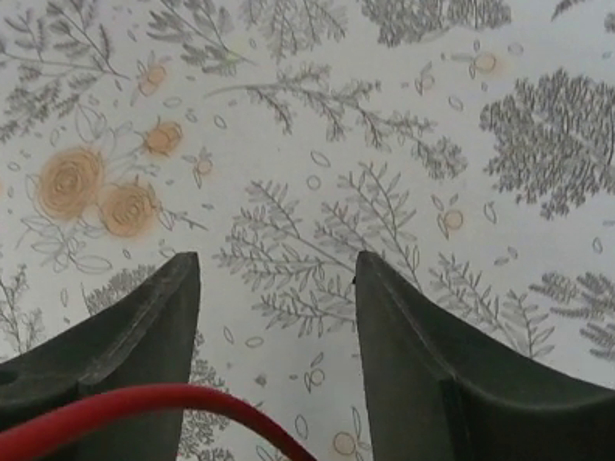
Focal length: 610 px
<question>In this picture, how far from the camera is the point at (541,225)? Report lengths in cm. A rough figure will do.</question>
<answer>It's 24 centimetres away.</answer>
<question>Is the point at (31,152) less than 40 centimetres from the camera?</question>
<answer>Yes.</answer>
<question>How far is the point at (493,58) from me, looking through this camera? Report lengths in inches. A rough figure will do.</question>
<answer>Around 10 inches.</answer>
